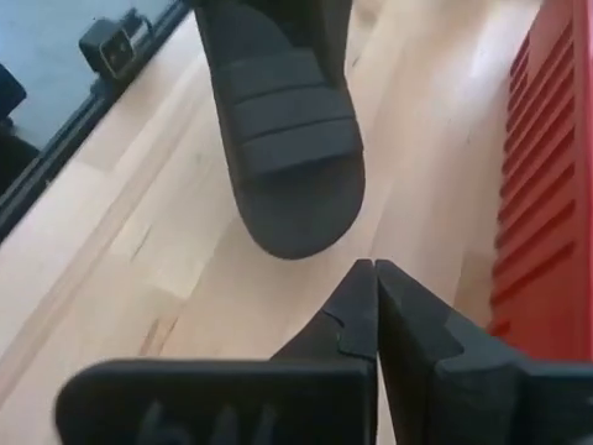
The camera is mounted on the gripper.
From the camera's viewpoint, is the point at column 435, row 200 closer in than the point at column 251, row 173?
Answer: no
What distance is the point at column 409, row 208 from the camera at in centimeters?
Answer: The point at column 409, row 208 is at a depth of 41.7 cm.
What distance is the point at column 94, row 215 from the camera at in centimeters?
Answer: The distance between the lens and the point at column 94, row 215 is 41.3 cm.
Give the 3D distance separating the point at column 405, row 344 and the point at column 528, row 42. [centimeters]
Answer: Straight-line distance, the point at column 405, row 344 to the point at column 528, row 42: 51.3 cm.
